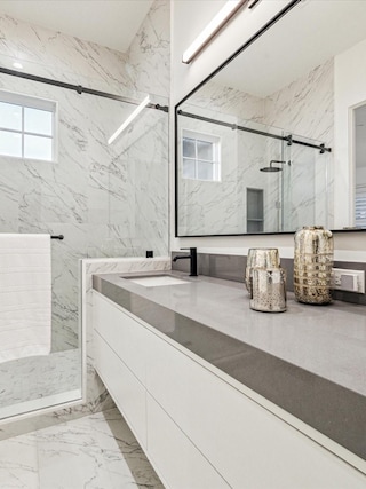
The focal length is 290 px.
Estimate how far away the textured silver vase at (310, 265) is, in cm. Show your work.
Edge pixels: (314, 225), (311, 304)
Actual size ~ 24.2 cm
Size in pixels = sqrt((314 - 311)**2 + (304 - 225)**2) = 79 px
Depth = focal length * actual size / size in pixels = 290 * 24.2 / 79 = 88.8 cm
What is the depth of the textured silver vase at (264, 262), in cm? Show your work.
Edge pixels: (250, 248), (250, 297)
Actual size ~ 14.6 cm
Size in pixels = 297 - 248 = 49 px
Depth = focal length * actual size / size in pixels = 290 * 14.6 / 49 = 86.4 cm
